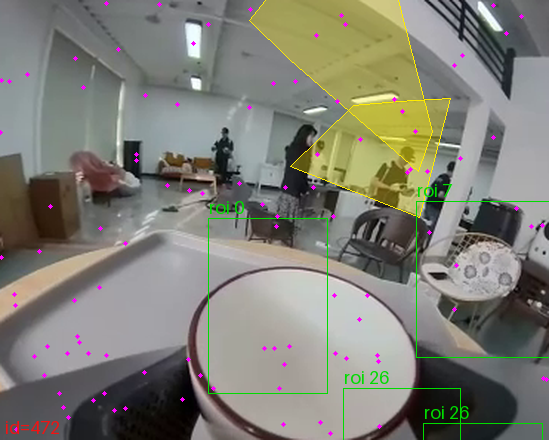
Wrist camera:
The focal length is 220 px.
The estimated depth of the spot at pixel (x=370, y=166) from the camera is 5.00 m.
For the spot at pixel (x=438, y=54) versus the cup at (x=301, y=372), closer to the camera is the cup at (x=301, y=372).
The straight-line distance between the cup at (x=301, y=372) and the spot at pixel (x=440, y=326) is 0.21 m.
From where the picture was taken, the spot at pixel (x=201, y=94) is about 5.13 m away.
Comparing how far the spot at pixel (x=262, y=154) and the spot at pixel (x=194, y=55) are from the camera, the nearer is the spot at pixel (x=194, y=55).
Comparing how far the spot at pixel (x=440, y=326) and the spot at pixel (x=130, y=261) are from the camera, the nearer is the spot at pixel (x=440, y=326).
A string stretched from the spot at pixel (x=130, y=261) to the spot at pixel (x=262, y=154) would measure 5.69 m.
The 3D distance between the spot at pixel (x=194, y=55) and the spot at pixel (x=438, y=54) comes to 3.24 m.
